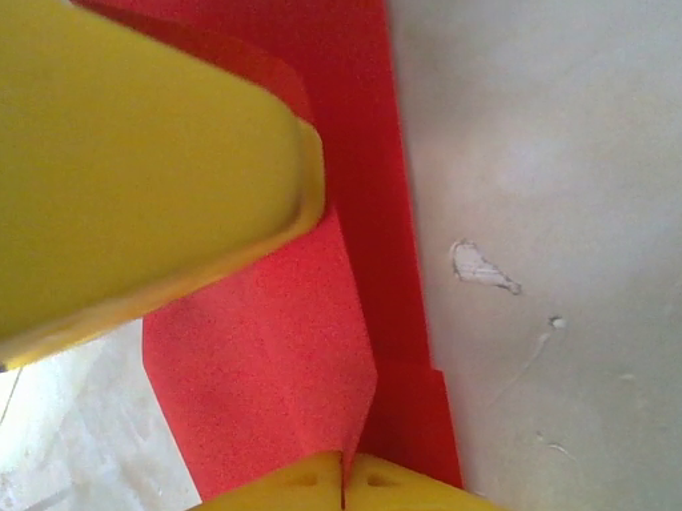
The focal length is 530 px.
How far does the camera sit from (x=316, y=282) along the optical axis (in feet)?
0.330

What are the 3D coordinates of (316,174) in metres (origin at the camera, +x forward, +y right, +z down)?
(0.074, -0.003, -0.011)

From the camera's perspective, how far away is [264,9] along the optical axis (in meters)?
0.114

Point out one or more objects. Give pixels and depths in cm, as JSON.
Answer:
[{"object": "paper", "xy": [261, 358], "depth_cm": 11.5}]

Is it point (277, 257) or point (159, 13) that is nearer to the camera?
point (277, 257)

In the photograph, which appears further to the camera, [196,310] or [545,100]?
[196,310]

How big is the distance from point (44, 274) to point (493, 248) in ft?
0.195

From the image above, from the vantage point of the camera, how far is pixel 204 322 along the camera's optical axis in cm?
13.1

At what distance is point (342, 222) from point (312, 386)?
0.033 m

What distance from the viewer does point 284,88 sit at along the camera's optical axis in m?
0.108

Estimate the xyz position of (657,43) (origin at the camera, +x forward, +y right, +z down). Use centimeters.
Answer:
(6.4, 3.8, -2.6)

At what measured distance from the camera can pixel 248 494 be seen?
0.238ft

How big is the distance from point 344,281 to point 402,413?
0.025 metres

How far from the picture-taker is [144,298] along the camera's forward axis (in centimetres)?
5.2

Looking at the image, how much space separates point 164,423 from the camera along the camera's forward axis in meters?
0.151

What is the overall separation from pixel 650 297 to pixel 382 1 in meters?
0.066

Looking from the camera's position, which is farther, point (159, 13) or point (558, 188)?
point (159, 13)

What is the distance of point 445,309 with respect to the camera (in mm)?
85
